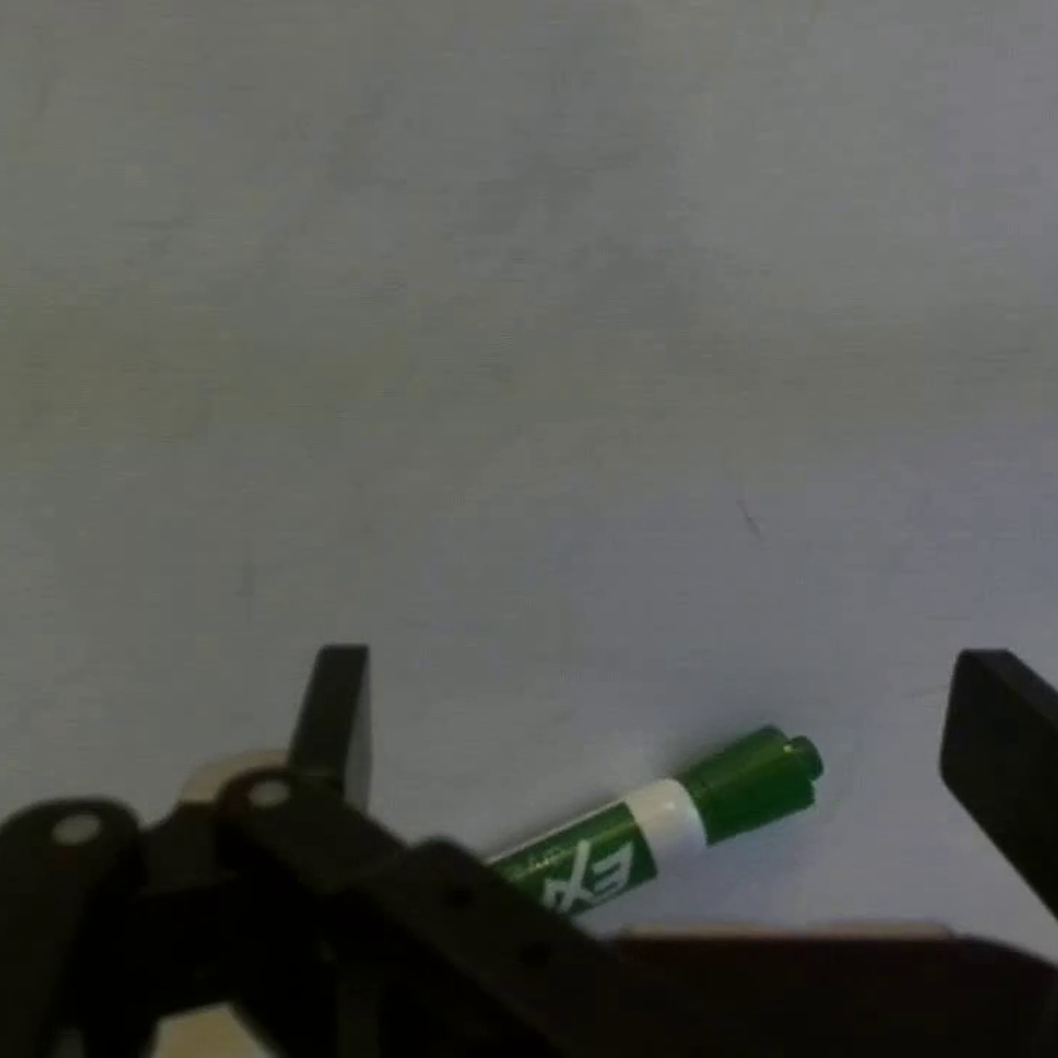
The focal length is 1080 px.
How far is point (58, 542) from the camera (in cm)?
19.1
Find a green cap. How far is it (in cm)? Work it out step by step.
Location: (751, 783)
Opposite edges: (698, 810), (818, 751)
Span in the image = √((818 - 698)² + (810 - 751)²) = 134 px
Real span ≈ 2.9 cm
Distance from the camera = focal length · real span / span in the image = 1080 · 2.9 / 134 = 23.4 cm
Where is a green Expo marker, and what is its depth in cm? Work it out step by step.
Location: (588, 861)
Opposite edges: (645, 787), (679, 860)
Span in the image = √((679 - 645)² + (860 - 787)²) = 81 px
Real span ≈ 1.5 cm
Distance from the camera = focal length · real span / span in the image = 1080 · 1.5 / 81 = 20.0 cm
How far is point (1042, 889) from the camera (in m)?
0.134
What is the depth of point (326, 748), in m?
0.126
